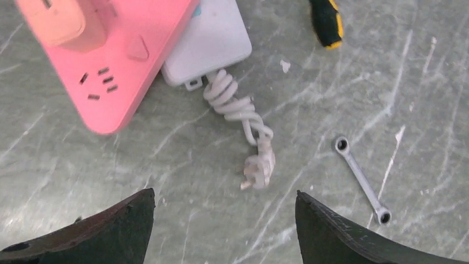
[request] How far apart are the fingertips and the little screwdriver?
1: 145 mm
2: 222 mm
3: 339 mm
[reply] 2
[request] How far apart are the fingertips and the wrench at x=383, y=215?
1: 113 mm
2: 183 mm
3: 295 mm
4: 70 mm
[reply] 3
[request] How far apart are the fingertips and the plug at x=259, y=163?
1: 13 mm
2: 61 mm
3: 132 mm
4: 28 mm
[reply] 3
